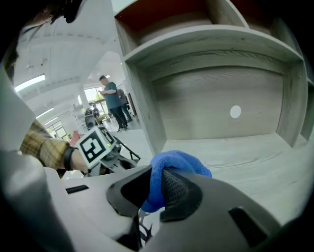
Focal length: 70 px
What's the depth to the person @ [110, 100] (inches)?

68.2

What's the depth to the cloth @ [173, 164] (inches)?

3.6

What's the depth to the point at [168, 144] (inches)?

13.0

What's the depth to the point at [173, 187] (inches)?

2.7

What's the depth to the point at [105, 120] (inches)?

124.7

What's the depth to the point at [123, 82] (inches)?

117.5

